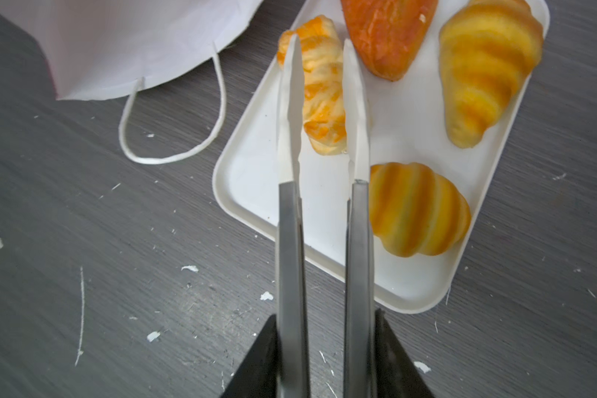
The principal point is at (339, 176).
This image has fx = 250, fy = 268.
Express the twisted pastry's location in a fingertip-centered frame whose axes match the camera (x forward, y left, z up). Units: mm. Answer: (103, 3, 120)
